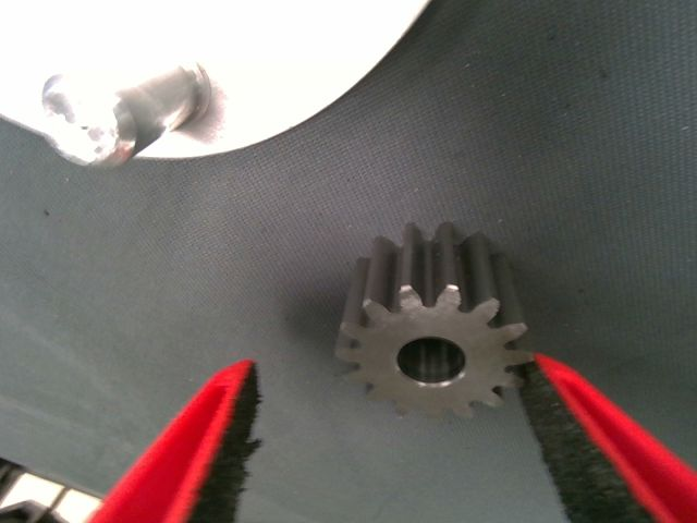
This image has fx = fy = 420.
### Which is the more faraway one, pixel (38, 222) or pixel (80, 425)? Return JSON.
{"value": "pixel (80, 425)"}

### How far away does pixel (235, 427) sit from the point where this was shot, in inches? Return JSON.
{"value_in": 3}

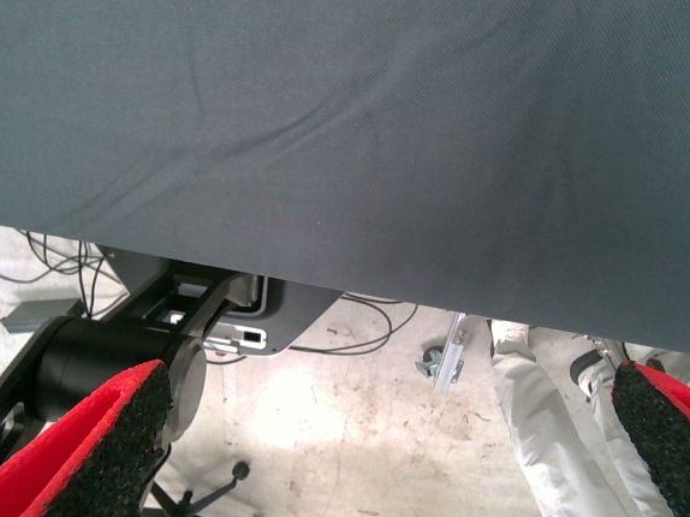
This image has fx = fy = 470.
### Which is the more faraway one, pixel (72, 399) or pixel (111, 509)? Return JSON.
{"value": "pixel (72, 399)"}

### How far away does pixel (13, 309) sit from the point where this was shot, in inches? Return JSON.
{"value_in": 59}

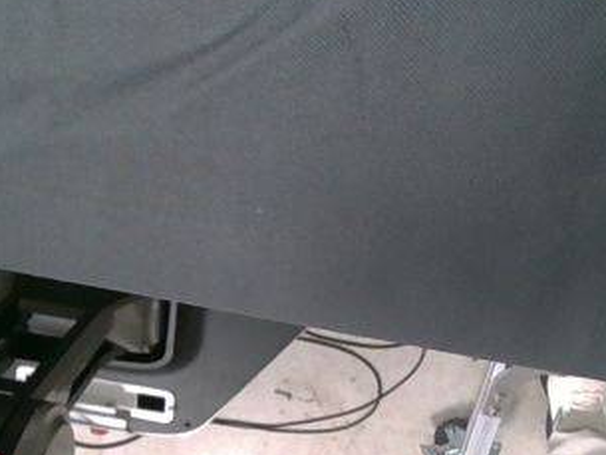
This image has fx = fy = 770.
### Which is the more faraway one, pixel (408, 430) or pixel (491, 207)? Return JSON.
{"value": "pixel (408, 430)"}

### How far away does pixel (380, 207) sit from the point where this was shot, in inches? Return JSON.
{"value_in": 9}

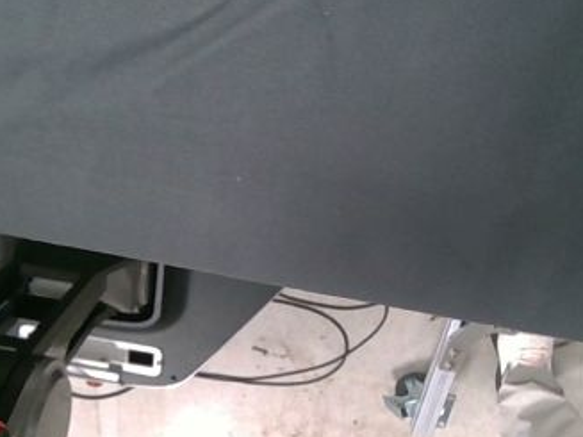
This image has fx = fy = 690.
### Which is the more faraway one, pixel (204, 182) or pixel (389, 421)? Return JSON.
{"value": "pixel (389, 421)"}

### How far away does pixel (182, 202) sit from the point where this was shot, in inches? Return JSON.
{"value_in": 9}

